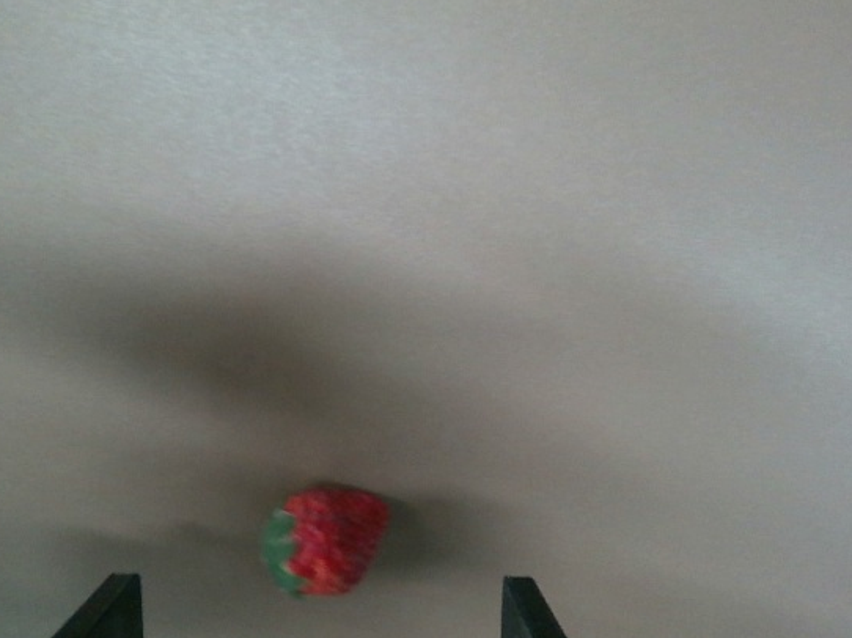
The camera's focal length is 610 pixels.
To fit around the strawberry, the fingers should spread three centimetres.
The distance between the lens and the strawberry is seventeen centimetres.
